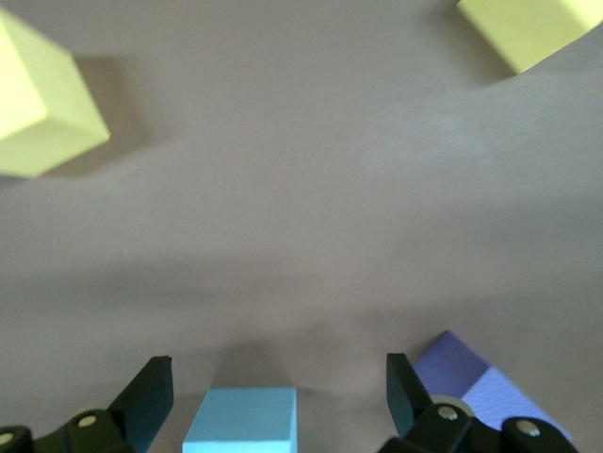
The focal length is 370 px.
<question>i need the depth for the light blue block at [241, 420]
(in m) Use a full sentence.</question>
<answer>In this image, the depth of the light blue block at [241, 420] is roughly 0.214 metres.</answer>
<question>Compute the norm of the vector from the light blue block at [241, 420] to the purple block at [470, 381]. (in m) Use a full sentence.</question>
<answer>From the light blue block at [241, 420] to the purple block at [470, 381] it is 0.133 metres.</answer>
<question>Need the camera-distance difference: the spot at pixel [364, 261] minus the purple block at [470, 381]. (in m) Use a full sentence.</question>
<answer>The spot at pixel [364, 261] sits deeper in the scene than the purple block at [470, 381], by 0.049 metres.</answer>
<question>Please report the distance between the lens and the spot at pixel [277, 139]. (in m) Use a full sentence.</question>
<answer>The range from the camera to the spot at pixel [277, 139] is 0.243 metres.</answer>
